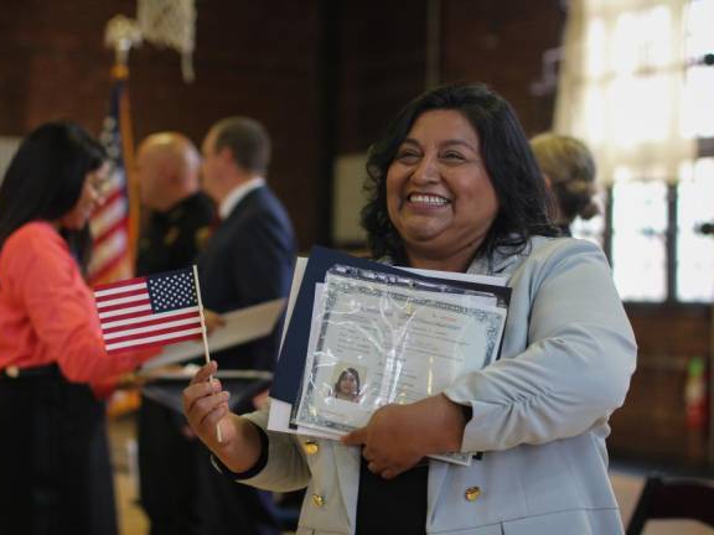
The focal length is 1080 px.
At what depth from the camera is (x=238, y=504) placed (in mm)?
4284

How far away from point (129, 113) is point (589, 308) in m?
9.71

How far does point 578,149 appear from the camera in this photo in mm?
2801

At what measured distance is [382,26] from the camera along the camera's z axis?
11.4 meters

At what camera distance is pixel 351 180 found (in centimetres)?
1139

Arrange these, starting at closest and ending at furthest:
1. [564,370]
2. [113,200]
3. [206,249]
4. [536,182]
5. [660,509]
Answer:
[564,370]
[536,182]
[660,509]
[206,249]
[113,200]

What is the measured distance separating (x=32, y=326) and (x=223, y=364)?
3.61ft

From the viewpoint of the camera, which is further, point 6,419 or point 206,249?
point 206,249

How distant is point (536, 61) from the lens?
31.6 feet

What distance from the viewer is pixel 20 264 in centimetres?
302

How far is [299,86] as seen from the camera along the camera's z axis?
11510mm

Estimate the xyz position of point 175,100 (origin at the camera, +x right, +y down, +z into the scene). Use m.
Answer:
(-1.84, -1.69, 10.93)

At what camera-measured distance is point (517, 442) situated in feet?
4.88

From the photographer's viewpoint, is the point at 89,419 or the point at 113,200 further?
the point at 113,200

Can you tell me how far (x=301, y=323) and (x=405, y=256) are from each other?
28 cm

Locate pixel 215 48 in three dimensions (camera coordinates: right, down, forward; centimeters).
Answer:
(-146, -225, 1113)

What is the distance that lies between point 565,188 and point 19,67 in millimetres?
8614

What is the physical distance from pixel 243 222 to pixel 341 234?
7270 millimetres

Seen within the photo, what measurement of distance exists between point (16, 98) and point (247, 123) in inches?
248

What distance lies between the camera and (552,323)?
1.53 meters

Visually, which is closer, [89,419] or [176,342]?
[176,342]

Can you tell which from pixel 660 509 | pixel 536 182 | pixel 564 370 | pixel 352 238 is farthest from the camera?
pixel 352 238

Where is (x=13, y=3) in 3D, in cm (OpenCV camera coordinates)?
(-326, -251, 1026)
